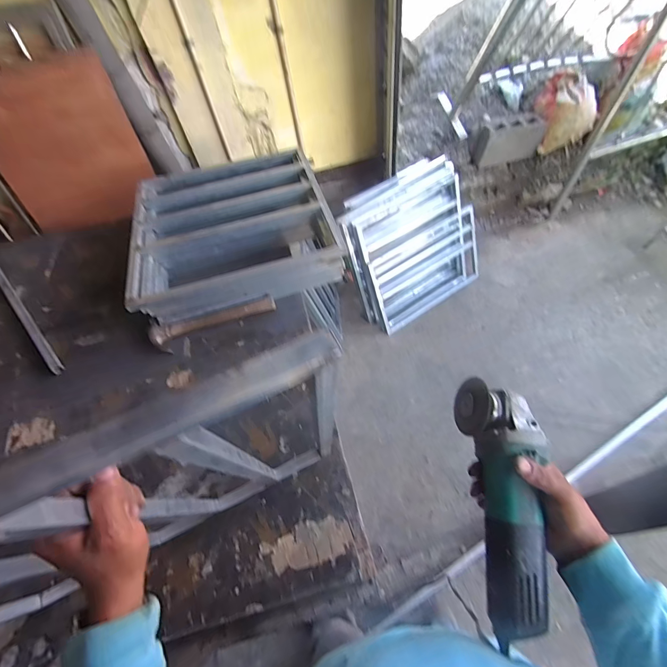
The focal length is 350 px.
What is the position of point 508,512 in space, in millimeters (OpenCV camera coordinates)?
(195, 200, 392)

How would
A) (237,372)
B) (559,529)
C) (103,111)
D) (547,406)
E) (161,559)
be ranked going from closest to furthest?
1. (237,372)
2. (559,529)
3. (161,559)
4. (103,111)
5. (547,406)

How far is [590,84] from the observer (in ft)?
6.23

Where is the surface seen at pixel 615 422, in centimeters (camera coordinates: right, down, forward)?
(111.0, 35.3, 138.7)

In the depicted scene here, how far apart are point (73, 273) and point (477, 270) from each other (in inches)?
69.32

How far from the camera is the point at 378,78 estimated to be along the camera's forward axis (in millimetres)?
1470

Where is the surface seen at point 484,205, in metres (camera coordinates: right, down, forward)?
(0.897, -0.764, 2.098)

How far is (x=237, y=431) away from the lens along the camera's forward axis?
0.76 metres

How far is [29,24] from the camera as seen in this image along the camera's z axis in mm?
1068

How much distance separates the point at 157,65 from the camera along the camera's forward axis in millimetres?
1239

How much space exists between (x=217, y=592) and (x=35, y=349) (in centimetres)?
76.2

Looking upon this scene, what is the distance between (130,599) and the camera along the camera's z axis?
30.4 centimetres

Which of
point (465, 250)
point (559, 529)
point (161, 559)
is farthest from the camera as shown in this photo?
point (465, 250)

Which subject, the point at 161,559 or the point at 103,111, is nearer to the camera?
the point at 161,559

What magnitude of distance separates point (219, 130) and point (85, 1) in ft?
1.66

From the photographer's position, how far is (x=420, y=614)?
3.698 feet

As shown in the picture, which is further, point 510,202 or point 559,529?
point 510,202

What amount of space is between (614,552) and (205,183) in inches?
51.72

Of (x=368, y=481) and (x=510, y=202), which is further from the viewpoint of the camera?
(x=510, y=202)

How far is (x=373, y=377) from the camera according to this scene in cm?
167.3

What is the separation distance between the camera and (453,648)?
349 mm

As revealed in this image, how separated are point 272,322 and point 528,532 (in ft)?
2.32

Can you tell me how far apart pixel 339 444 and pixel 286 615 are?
0.955 feet
